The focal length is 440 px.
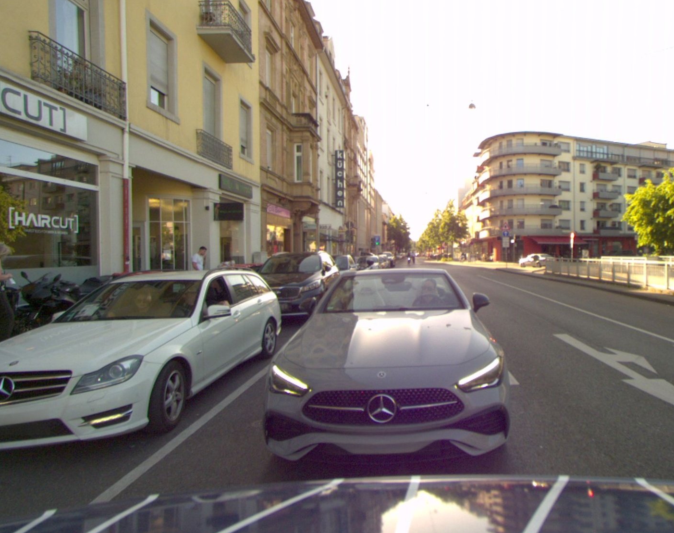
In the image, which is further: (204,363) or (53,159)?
(53,159)

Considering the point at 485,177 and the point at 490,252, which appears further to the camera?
the point at 490,252

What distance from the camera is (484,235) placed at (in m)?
62.8

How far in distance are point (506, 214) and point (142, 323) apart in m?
58.0

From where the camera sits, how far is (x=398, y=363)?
3.22m

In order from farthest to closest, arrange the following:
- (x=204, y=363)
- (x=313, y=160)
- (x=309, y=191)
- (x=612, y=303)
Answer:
(x=313, y=160) → (x=309, y=191) → (x=612, y=303) → (x=204, y=363)

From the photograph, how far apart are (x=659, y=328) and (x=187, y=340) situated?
9136 millimetres

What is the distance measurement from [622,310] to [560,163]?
55.0 m

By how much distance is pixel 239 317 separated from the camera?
6.13 m

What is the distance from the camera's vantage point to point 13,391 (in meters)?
3.81

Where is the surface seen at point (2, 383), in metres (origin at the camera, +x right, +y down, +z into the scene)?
(-2.50, 0.89, 3.93)

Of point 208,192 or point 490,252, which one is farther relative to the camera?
point 490,252

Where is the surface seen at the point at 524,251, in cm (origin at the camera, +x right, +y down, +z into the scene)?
(2646, -204, 5755)

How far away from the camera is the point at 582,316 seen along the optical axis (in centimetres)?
1006

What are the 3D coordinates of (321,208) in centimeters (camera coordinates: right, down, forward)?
(-86, -413, 3201)

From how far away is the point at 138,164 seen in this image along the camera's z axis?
38.3ft

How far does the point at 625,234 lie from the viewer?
6051 centimetres

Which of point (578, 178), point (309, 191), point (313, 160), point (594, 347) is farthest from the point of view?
point (578, 178)

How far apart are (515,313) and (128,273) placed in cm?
960

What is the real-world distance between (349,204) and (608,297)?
3320cm

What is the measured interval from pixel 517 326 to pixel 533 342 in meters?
1.70

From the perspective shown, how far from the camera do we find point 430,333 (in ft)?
12.6

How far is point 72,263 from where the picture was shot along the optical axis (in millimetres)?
11899
